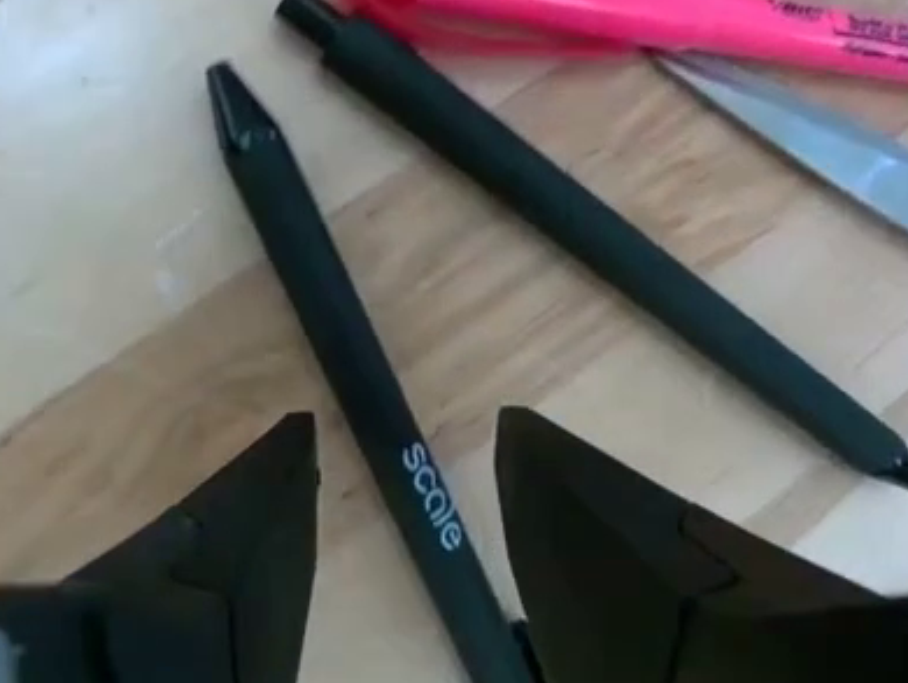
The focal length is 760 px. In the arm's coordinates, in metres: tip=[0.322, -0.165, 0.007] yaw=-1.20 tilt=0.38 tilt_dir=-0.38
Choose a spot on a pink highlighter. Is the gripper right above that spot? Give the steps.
Pink highlighter: pixel (648, 5)
Spot straight below the gripper: (395, 432)
Gap right in the image: about 0.041 m
Gap up in the image: about 0.068 m
Image right, in the arm's axes = (cos(yaw), sin(yaw)) = (cos(-1.20), sin(-1.20)) = (0.362, -0.932)
Image up, in the arm's axes = (-sin(yaw), cos(yaw)) = (0.932, 0.362)
Move = gap right * image right + gap up * image up = 0.041 * (0.362, -0.932) + 0.068 * (0.932, 0.362) = (0.078, -0.014) m
Target = tip + move = (0.322, -0.165) + (0.078, -0.014) = (0.400, -0.179) m
Distance to move = sqrt(0.078^2 + (-0.014)^2) = 0.079 m
Lined up (within 0.02 m)? 0.079 >= 0.02, so no
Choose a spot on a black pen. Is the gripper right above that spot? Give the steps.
Black pen: pixel (355, 355)
Spot straight below the gripper: (395, 432)
Gap right in the image: about -0.006 m
Gap up in the image: about 0.012 m
Image right, in the arm's axes = (cos(yaw), sin(yaw)) = (cos(-1.20), sin(-1.20)) = (0.362, -0.932)
Image up, in the arm's axes = (-sin(yaw), cos(yaw)) = (0.932, 0.362)
Move = gap right * image right + gap up * image up = -0.006 * (0.362, -0.932) + 0.012 * (0.932, 0.362) = (0.009, 0.010) m
Target = tip + move = (0.322, -0.165) + (0.009, 0.010) = (0.331, -0.155) m
Distance to move = sqrt(0.009^2 + 0.010^2) = 0.013 m
Lined up (within 0.02 m)? 0.013 < 0.02, so yes
